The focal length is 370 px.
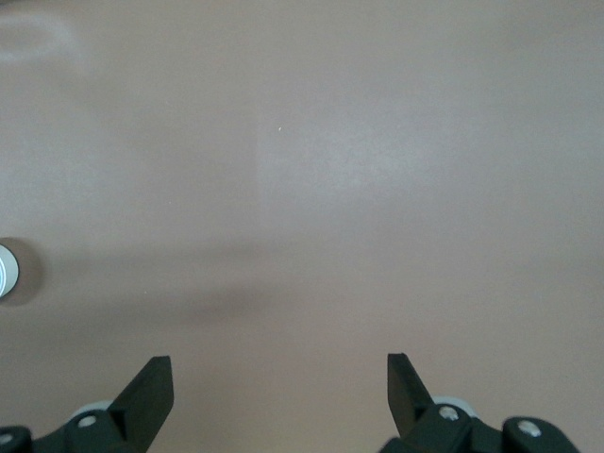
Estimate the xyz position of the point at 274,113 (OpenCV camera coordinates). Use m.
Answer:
(-0.050, -0.190, 0.608)

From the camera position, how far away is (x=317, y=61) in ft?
1.972

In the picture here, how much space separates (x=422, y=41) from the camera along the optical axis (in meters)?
0.601

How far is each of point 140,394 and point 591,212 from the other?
763 mm

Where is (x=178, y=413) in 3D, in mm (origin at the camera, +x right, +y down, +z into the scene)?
(-224, 332, 647)

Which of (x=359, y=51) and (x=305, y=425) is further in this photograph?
(x=305, y=425)

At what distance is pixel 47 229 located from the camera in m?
0.615

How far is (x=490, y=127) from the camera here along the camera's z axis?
617mm

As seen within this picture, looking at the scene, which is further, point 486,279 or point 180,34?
point 486,279

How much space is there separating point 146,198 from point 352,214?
0.349 meters

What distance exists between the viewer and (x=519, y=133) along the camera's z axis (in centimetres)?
61.9

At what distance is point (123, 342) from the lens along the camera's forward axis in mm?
632

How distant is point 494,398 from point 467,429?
0.687 meters

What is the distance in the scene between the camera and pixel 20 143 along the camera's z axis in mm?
603

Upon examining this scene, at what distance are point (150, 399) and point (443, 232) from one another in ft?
1.921

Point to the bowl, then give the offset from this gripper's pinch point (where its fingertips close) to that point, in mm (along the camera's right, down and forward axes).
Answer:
(7, 270), offset (-465, 8, 415)

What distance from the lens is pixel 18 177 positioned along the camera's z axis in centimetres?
60.7
